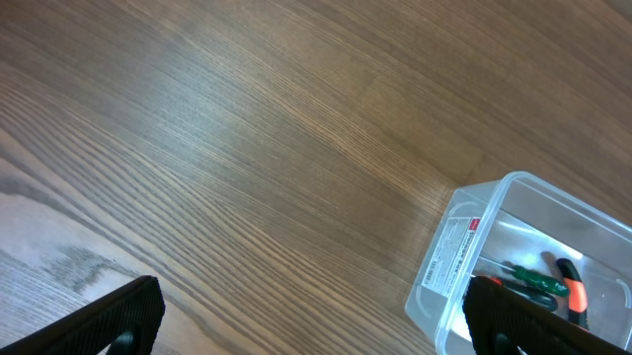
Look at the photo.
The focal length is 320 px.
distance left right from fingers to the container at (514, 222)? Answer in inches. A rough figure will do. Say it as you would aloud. Right nine inches.
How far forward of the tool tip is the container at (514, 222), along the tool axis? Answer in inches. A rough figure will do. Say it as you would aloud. Ten inches.
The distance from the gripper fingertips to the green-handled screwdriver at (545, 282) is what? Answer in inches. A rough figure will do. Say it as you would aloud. Sixteen inches.
